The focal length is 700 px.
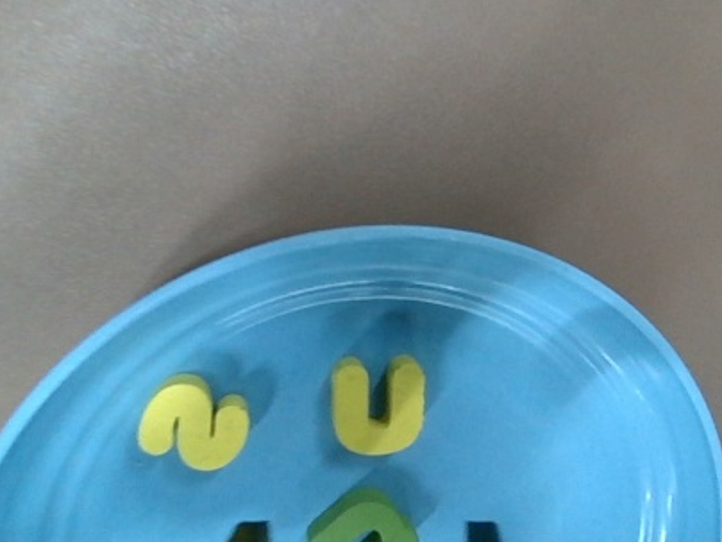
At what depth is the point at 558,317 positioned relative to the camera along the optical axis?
0.559 ft

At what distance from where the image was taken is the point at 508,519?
0.192m

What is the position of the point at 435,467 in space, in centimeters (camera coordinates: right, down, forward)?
(2.0, 5.4, 18.6)

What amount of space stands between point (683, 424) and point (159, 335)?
136 mm

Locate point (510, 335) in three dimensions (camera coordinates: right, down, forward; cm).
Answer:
(3.8, 1.7, 17.6)

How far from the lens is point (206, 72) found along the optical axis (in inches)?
6.41

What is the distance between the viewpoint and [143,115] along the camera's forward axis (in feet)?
0.533

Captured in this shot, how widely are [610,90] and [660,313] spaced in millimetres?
66

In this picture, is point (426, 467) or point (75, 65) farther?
point (426, 467)

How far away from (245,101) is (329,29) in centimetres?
2.6

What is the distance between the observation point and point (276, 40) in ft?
0.538

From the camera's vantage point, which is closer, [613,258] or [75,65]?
[75,65]

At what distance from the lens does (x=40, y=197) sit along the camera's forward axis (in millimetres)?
162

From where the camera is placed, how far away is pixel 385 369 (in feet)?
0.589

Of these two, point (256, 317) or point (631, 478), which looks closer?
point (256, 317)

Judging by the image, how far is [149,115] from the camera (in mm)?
163

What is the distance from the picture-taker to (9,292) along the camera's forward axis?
0.165 m

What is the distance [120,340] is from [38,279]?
0.030 metres

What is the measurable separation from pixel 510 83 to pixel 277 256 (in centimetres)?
7.5

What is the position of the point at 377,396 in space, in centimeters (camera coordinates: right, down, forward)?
(0.5, 3.3, 18.0)
